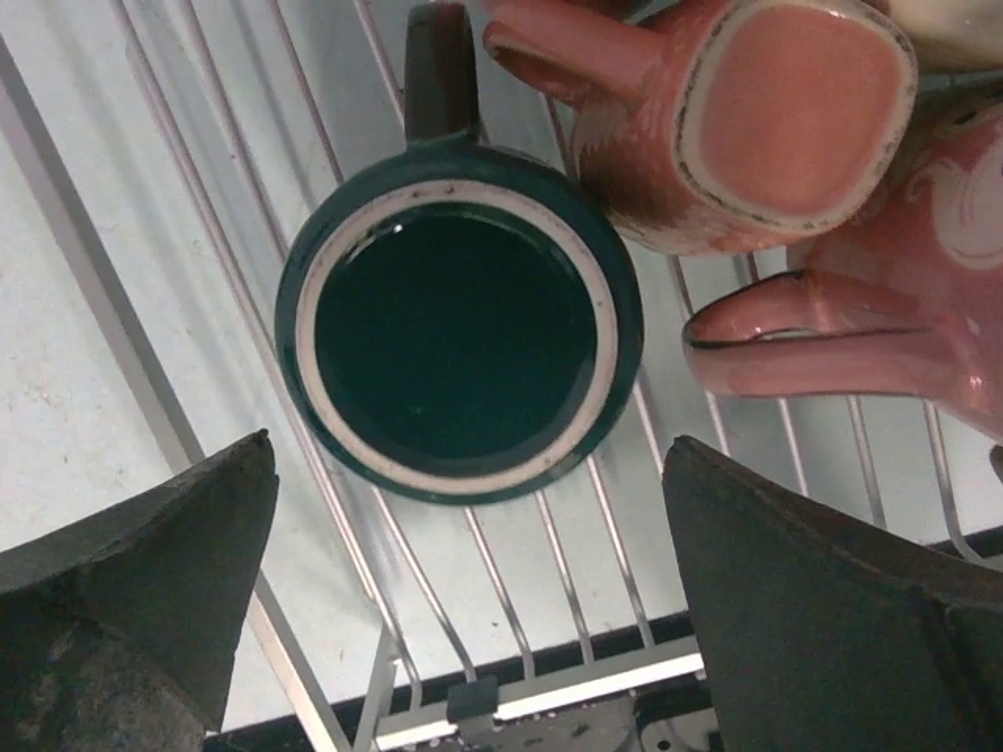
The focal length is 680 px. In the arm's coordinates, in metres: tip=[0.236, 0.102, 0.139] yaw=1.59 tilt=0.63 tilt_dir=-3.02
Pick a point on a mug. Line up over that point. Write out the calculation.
Mug: pixel (463, 328)
Spot straight below the gripper: (469, 450)
Error right in the image ≈ -0.001 m
Error up in the image ≈ 0.027 m
Image right, in the arm's axes = (cos(yaw), sin(yaw)) = (cos(1.59), sin(1.59)) = (-0.019, 1.000)
Image up, in the arm's axes = (-sin(yaw), cos(yaw)) = (-1.000, -0.019)
Move = error right · image right + error up · image up = -0.001 · (-0.019, 1.000) + 0.027 · (-1.000, -0.019) = (-0.027, -0.002) m
Goal = tip + move = (0.236, 0.102) + (-0.027, -0.002) = (0.209, 0.100) m
Distance to move = √((-0.027)² + (-0.002)²) = 0.027 m
Lined up already (within 0.02 m)? 0.027 ≥ 0.02, so no
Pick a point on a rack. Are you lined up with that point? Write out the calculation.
Rack: pixel (615, 674)
Spot straight below the gripper: (469, 450)
Error right in the image ≈ 0.048 m
Error up in the image ≈ -0.112 m
Image right, in the arm's axes = (cos(yaw), sin(yaw)) = (cos(1.59), sin(1.59)) = (-0.019, 1.000)
Image up, in the arm's axes = (-sin(yaw), cos(yaw)) = (-1.000, -0.019)
Move = error right · image right + error up · image up = 0.048 · (-0.019, 1.000) + (-0.112) · (-1.000, -0.019) = (0.111, 0.050) m
Goal = tip + move = (0.236, 0.102) + (0.111, 0.050) = (0.347, 0.152) m
Distance to move = √(0.111² + 0.050²) = 0.122 m
Lined up (within 0.02 m)? 0.122 ≥ 0.02, so no
